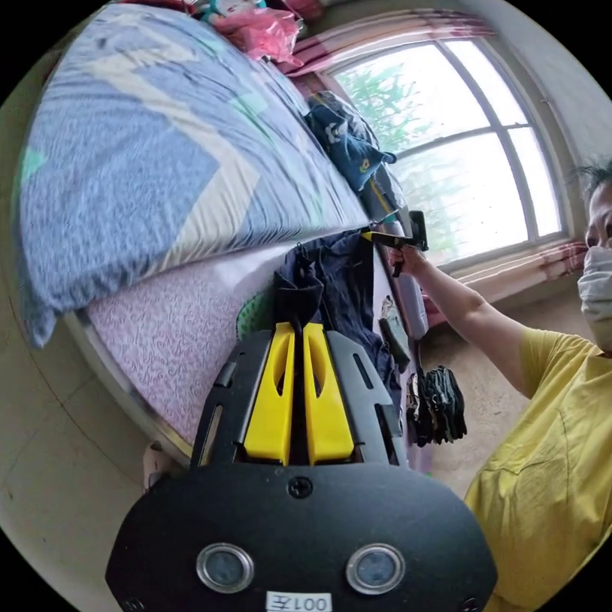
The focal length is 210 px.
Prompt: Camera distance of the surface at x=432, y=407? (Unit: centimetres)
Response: Roughly 88.0 cm.

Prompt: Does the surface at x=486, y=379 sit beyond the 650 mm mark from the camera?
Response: Yep.

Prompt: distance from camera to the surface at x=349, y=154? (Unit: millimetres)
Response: Roughly 832 mm.

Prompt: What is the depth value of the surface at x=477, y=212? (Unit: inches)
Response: Roughly 63.9 in.

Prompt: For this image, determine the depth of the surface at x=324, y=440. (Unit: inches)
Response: Roughly 2.4 in.

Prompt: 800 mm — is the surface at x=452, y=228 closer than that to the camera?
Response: Nope.

